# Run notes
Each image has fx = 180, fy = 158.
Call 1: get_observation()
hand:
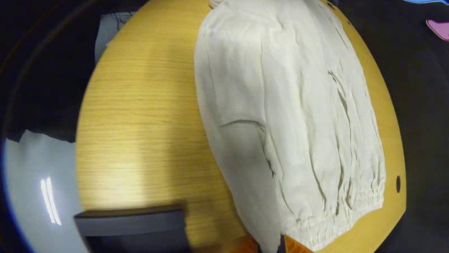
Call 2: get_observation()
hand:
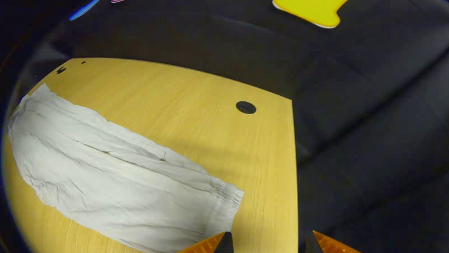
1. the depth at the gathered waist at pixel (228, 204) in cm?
Approximately 26.6cm.
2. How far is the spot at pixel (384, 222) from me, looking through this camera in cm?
Approximately 29.0cm.
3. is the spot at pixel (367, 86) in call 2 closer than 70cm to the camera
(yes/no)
Yes.
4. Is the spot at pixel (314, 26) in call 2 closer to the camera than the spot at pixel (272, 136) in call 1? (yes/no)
No.
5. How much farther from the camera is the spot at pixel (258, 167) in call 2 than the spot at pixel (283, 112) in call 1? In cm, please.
18.1cm.
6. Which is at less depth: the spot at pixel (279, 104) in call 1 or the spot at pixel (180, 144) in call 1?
The spot at pixel (180, 144) in call 1.
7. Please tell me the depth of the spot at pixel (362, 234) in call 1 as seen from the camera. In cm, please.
Approximately 18.1cm.
